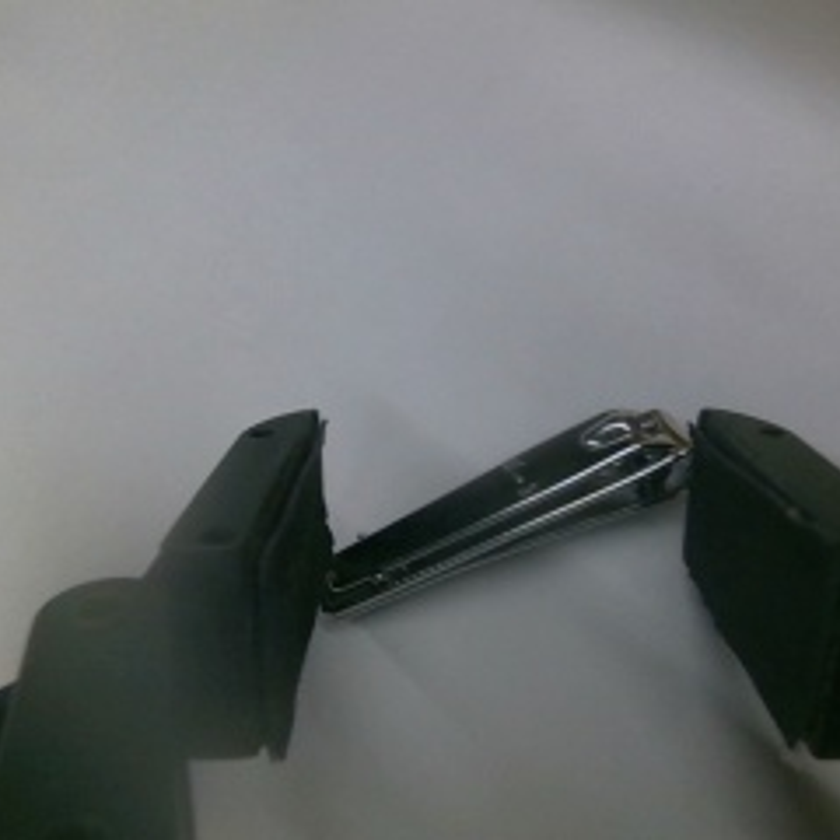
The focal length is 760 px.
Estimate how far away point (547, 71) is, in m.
0.160
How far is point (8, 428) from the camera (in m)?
0.133
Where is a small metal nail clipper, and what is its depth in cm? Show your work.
Position in the image: (495, 519)
Edge pixels: (485, 472), (513, 548)
Apparent size = √((513 − 485)² + (548 − 472)²) = 81 px
Physical size ≈ 1.2 cm
Distance from the camera = focal length × physical size ÷ apparent size = 760 × 1.2 ÷ 81 = 11.3 cm
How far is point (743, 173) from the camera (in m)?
0.139
